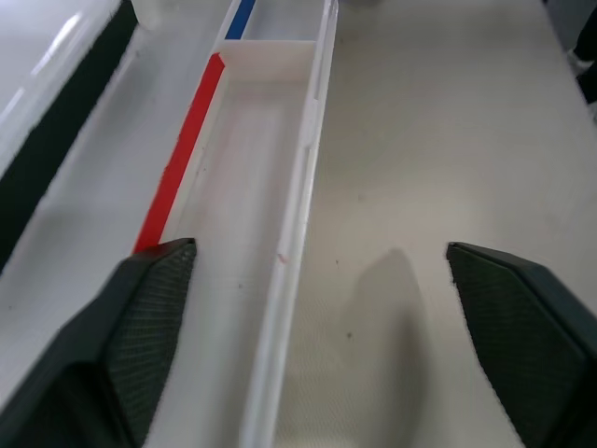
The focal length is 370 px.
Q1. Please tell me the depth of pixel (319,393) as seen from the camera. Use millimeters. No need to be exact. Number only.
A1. 95

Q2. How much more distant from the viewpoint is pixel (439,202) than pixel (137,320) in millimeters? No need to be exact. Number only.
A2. 62

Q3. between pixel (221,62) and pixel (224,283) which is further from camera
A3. pixel (221,62)

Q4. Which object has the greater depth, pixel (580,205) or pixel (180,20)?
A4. pixel (180,20)

